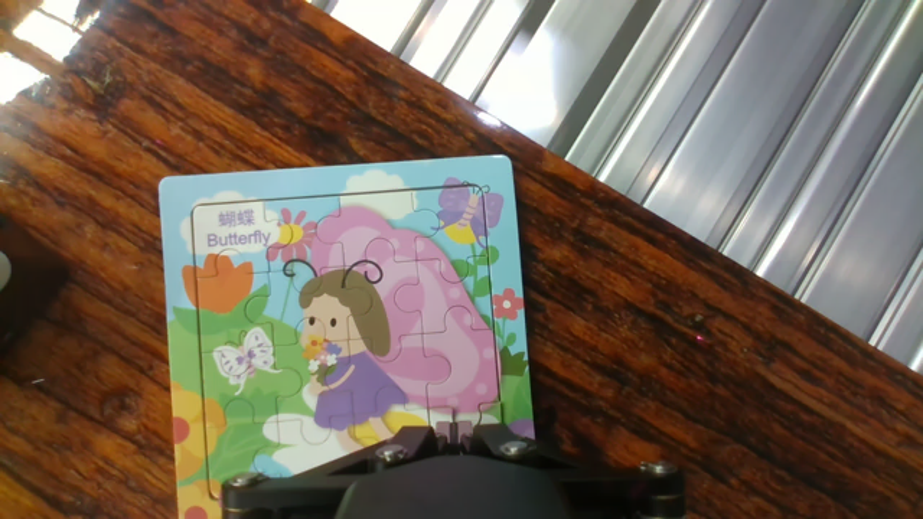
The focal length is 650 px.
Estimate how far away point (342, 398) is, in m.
0.271
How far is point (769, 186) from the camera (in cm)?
29.0
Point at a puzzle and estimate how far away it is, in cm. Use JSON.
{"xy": [343, 274], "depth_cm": 27.4}
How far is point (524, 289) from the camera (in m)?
0.282
